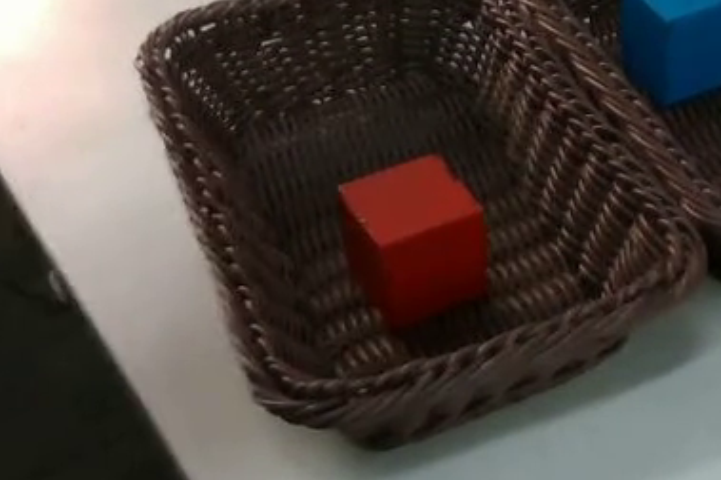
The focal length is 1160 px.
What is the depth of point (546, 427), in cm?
49.0
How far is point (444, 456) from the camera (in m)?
0.483
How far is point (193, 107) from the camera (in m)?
0.587
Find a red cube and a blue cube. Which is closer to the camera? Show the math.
Red cube: pixel (411, 218), depth ≈ 49.6 cm
Blue cube: pixel (685, 8), depth ≈ 57.5 cm
Depths: 49.6 < 57.5
Closer: red cube
